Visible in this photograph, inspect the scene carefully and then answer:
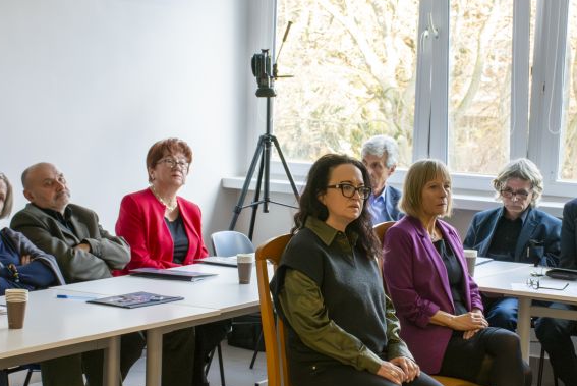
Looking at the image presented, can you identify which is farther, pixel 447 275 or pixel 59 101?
pixel 59 101

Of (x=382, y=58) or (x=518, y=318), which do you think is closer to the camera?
(x=518, y=318)

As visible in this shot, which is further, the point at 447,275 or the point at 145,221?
the point at 145,221

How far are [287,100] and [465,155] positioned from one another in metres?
1.30

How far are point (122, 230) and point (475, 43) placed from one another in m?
2.39

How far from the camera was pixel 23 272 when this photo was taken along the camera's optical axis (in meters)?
3.93

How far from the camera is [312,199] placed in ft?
10.7

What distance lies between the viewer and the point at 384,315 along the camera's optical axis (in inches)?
130

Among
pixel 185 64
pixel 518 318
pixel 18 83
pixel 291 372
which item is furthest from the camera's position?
pixel 185 64

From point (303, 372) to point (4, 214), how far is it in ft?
5.02

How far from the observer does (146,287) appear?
3.85 metres

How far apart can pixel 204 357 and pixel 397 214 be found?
4.99ft

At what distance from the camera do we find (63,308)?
3387mm

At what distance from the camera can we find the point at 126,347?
13.3ft

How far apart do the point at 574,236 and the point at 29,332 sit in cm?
274

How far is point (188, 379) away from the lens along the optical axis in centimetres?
419

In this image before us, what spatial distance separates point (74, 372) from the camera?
3648 millimetres

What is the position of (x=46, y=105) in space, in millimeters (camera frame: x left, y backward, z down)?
(1226, -5172, -442)

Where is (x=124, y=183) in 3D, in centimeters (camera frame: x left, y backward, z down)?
(91, -566, -5)

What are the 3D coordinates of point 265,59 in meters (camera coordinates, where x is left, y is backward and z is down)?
(0.14, -5.96, -0.79)

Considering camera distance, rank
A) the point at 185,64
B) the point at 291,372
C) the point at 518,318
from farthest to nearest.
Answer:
the point at 185,64
the point at 518,318
the point at 291,372

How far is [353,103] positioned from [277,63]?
0.53 m

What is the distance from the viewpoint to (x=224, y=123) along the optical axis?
21.3 feet
